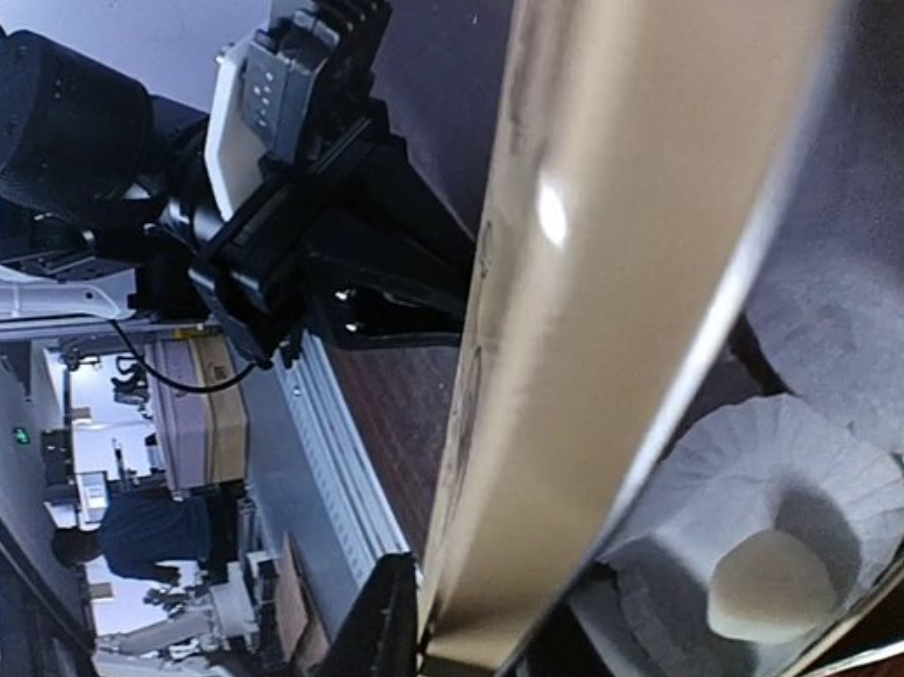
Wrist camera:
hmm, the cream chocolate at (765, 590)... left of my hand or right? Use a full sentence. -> The cream chocolate at (765, 590) is positioned to the gripper's right.
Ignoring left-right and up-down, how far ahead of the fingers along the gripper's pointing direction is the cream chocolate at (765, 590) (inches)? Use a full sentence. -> Only counting the approach direction, the cream chocolate at (765, 590) is forward of the fingertip plane by 0.4 in.
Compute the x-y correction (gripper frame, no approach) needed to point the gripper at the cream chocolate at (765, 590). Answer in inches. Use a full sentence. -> The in-plane displacement from the gripper axis to the cream chocolate at (765, 590) amounts to 3.0 in to the right and 1.3 in down.
